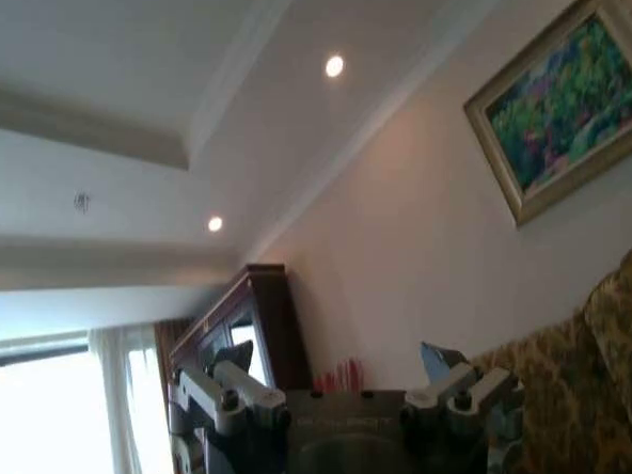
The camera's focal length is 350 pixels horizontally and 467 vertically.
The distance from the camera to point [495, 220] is 200.3 centimetres.
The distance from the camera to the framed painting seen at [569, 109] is 178.8 centimetres.
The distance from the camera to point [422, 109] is 237.3 centimetres.
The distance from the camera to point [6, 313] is 250.5 centimetres.
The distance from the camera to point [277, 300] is 293.6 centimetres.
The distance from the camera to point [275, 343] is 275.4 centimetres.
